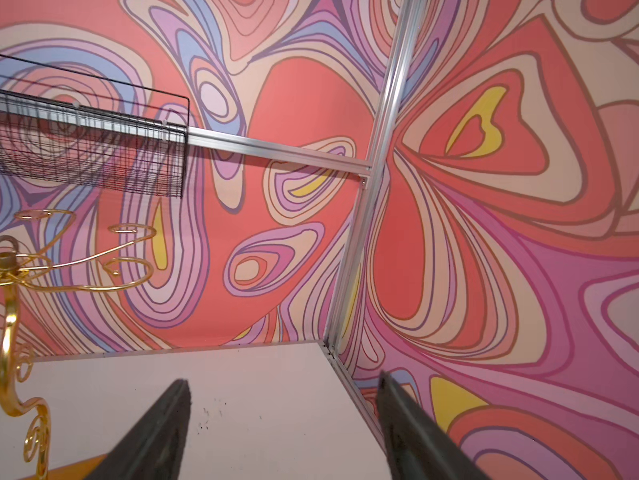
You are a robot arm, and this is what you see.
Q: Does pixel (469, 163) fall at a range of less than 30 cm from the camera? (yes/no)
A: No
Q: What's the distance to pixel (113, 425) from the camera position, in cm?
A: Somewhere near 40.4 cm.
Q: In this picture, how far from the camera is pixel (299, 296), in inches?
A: I'd estimate 28.4 in.
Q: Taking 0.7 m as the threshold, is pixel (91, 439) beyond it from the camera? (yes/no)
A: No
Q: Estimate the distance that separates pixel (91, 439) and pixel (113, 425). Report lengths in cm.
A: Approximately 3.2 cm.
